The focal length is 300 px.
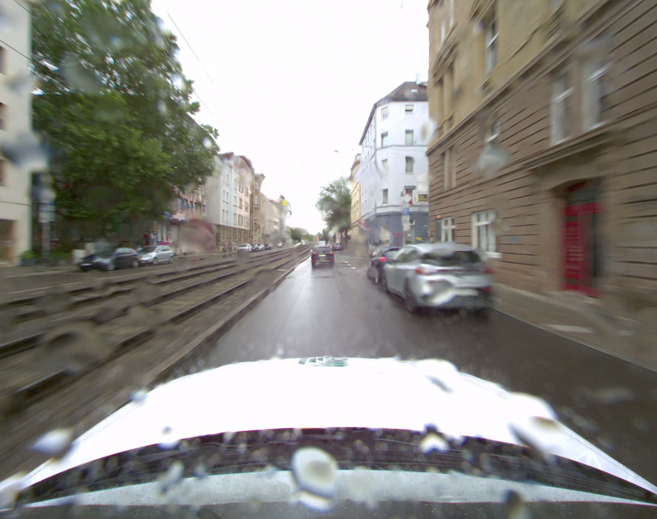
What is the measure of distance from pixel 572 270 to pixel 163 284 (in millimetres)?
12748

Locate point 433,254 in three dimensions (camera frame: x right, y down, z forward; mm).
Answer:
(2276, -130, 6711)

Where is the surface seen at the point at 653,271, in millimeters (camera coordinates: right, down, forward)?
(5943, 204, 5784)

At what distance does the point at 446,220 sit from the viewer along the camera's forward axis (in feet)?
52.0

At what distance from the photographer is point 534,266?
903cm

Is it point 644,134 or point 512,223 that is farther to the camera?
point 512,223

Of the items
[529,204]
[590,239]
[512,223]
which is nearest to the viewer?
[590,239]

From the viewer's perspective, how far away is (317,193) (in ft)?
254

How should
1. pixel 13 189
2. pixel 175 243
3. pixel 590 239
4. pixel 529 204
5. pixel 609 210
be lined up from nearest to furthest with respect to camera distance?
pixel 609 210, pixel 590 239, pixel 529 204, pixel 13 189, pixel 175 243

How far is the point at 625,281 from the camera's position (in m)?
6.30

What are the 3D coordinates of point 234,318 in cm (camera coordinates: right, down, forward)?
(-195, 118, 624)

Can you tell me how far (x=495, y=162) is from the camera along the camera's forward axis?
1133cm

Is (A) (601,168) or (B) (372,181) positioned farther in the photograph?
(B) (372,181)

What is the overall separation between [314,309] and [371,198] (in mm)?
33410

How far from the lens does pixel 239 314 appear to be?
6627mm

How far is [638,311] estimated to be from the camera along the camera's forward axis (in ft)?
19.6

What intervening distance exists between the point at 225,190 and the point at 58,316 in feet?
154

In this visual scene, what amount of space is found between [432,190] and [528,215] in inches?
318

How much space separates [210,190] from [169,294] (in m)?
42.3

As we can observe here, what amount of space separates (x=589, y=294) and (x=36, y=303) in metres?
13.8

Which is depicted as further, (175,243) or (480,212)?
(175,243)

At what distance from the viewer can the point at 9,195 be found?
1713 cm

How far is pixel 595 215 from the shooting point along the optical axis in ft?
24.0
